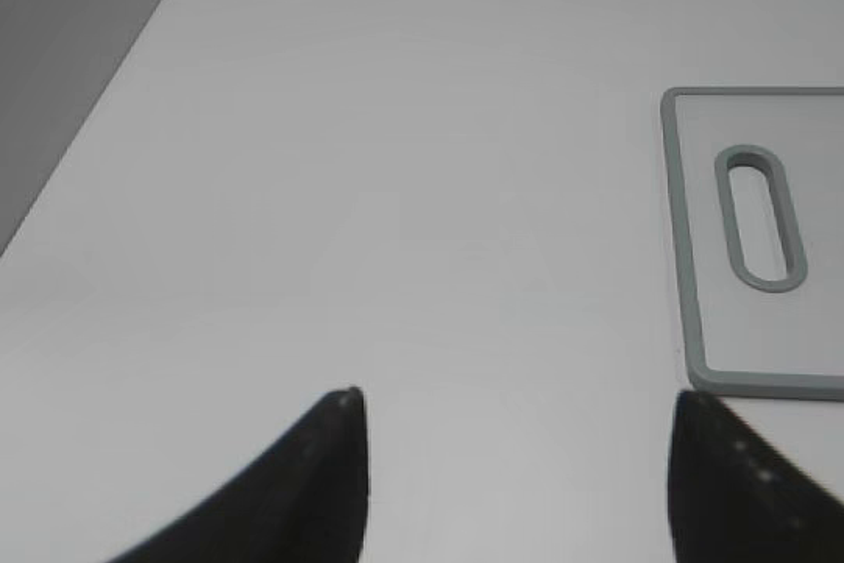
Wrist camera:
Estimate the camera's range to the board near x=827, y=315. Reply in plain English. The board appears at a camera distance of 38.8 cm.
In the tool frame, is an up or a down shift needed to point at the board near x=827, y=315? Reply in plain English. In the tool frame, the vertical direction toward the board near x=827, y=315 is down.
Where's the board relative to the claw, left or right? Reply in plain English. In this image, the board sits on the gripper's right.
